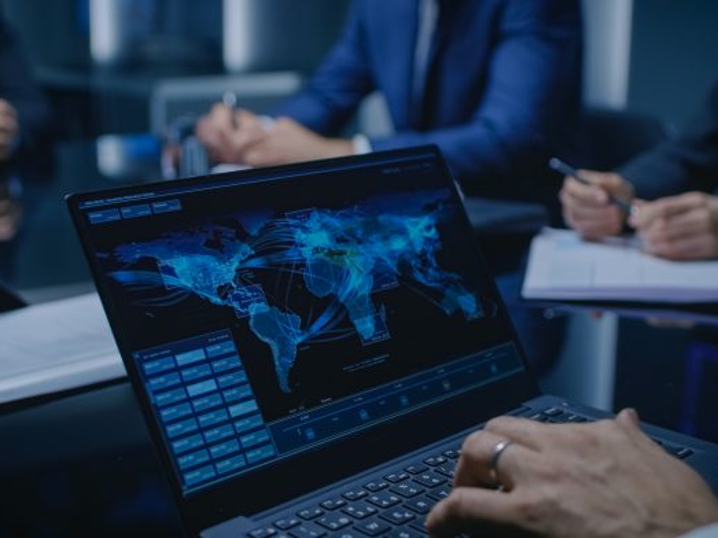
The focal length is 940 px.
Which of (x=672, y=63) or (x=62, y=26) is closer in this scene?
(x=672, y=63)

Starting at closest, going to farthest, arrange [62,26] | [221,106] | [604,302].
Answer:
[604,302]
[221,106]
[62,26]

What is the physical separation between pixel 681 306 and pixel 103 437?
0.76 m

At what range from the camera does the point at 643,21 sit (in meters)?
3.29

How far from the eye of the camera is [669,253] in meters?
1.34

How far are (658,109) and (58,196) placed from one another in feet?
7.43

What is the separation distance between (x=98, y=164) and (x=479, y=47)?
0.94 m

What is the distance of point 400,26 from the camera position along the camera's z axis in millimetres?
2232

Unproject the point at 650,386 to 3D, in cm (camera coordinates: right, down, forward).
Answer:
(29, 12, 94)

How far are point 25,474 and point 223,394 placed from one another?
0.64ft

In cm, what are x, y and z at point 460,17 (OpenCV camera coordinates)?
(23, -57, 213)

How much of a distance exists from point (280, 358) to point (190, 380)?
76mm

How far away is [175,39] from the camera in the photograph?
4623mm

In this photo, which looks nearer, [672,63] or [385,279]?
[385,279]

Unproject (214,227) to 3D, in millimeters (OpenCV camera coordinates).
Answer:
(-107, -31, 691)

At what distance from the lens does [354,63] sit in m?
2.53

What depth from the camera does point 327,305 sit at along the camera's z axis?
72cm

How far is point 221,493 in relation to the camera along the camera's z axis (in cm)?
60

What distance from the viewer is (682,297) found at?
1214 mm

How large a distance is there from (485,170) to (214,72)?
9.66 ft

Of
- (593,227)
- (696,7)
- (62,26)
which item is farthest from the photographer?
(62,26)

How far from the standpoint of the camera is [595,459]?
23.8 inches

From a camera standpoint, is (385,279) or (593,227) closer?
(385,279)
